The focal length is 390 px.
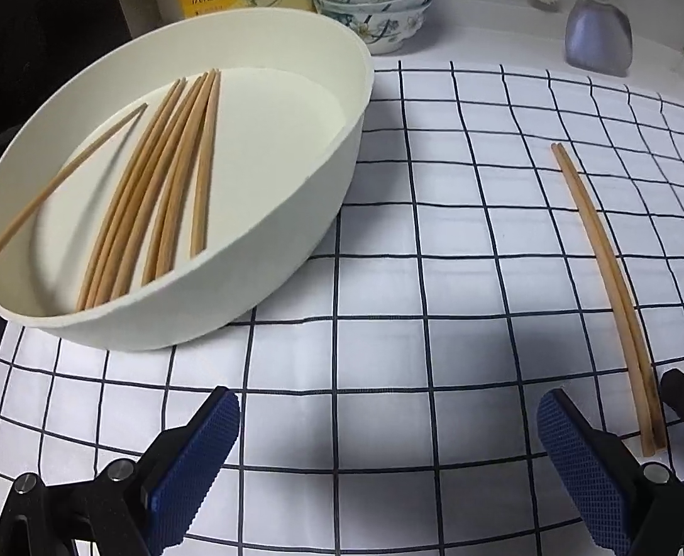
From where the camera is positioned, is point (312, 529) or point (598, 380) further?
point (598, 380)

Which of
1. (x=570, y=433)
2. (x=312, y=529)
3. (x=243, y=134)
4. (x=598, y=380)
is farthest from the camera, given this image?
(x=243, y=134)

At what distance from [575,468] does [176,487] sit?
0.314ft

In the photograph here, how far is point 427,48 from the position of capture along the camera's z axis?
357 mm

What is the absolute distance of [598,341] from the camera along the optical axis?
0.184 meters

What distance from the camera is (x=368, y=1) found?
27.9 centimetres

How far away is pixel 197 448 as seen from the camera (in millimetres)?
85

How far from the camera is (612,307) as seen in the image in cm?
19.3

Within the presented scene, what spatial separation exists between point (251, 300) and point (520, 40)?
43.9 cm

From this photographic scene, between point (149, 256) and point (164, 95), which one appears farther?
point (164, 95)

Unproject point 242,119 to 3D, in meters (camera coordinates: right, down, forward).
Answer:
(-0.077, -0.118, 0.266)

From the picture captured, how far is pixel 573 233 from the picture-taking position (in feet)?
0.726

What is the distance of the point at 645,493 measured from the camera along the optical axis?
0.168 feet

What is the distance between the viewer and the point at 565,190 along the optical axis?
0.788ft

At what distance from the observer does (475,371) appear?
0.184m

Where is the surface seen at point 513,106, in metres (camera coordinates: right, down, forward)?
(0.145, -0.151, 0.288)

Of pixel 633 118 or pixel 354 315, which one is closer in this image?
pixel 354 315

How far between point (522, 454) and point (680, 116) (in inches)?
15.75

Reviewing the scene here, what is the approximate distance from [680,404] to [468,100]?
0.278 metres

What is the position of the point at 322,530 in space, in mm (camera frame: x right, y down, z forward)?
(-12, 114, 149)

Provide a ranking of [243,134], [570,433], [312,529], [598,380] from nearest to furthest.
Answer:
[570,433] < [312,529] < [598,380] < [243,134]

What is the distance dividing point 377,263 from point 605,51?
1.235 ft

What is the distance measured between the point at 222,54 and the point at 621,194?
360 mm
